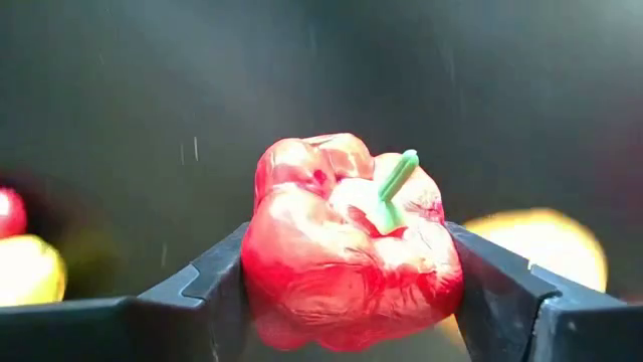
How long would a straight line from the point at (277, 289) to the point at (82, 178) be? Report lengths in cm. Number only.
19.0

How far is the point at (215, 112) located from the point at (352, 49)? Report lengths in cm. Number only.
9.1

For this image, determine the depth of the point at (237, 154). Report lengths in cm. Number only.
19.7

